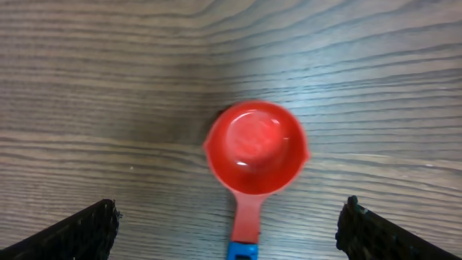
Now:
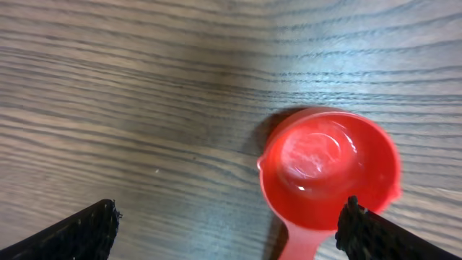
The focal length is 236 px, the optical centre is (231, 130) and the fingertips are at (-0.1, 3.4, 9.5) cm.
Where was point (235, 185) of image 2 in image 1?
[197, 171]
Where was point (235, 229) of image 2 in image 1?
[201, 208]
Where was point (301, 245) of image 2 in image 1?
[247, 207]
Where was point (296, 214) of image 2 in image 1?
[241, 184]
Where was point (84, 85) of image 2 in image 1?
[63, 104]
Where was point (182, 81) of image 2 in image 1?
[144, 92]
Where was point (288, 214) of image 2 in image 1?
[236, 186]
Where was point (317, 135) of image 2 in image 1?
[252, 123]
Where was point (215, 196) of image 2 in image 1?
[182, 182]
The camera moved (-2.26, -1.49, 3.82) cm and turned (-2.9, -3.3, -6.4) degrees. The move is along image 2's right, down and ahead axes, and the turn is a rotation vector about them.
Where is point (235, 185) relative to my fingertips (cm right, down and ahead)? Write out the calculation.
Same point in image 1: (197, 171)
Lens distortion: small
Without the rotation = (197, 171) rotated by (2.9, 3.3, 6.4) degrees = (207, 155)
Parallax in y = 155 - 185 = -30 px
Pixels from centre = 155 - 130 = 25 px
Depth = (focal length * move down - pixels from centre * move ahead) / parallax = (236 * (-1.49) - 25 * 3.82) / (-30) = (-351.64 - 95.5) / (-30) = -447.14 / (-30) = 14.9 cm
Right of the camera = (x - centre x) * depth / focal length = (235 - 231) * 14.9 / 236 = 0.3 cm
Down from the camera = (y - centre y) * depth / focal length = (185 - 130) * 14.9 / 236 = 3.5 cm
Offset = (right, down, depth) - fingertips = (0.3, 3.5, 14.9) - (-0.1, 3.4, 9.5) = (0.4, 0.1, 5.4) cm
Between the fingers? no
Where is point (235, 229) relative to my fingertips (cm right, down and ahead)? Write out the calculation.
Same point in image 1: (201, 208)
Lens distortion: small
Without the rotation = (201, 208) rotated by (2.9, 3.3, 6.4) degrees = (207, 192)
Parallax in y = 192 - 229 = -37 px
Pixels from centre = 192 - 130 = 62 px
Depth = (focal length * move down - pixels from centre * move ahead) / parallax = (236 * (-1.49) - 62 * 3.82) / (-37) = (-351.64 - 236.84) / (-37) = -588.48 / (-37) = 15.9 cm
Right of the camera = (x - centre x) * depth / focal length = (235 - 231) * 15.9 / 236 = 0.3 cm
Down from the camera = (y - centre y) * depth / focal length = (229 - 130) * 15.9 / 236 = 6.7 cm
Offset = (right, down, depth) - fingertips = (0.3, 6.7, 15.9) - (-0.1, 3.4, 9.5) = (0.4, 3.3, 6.4) cm
Between the fingers? no
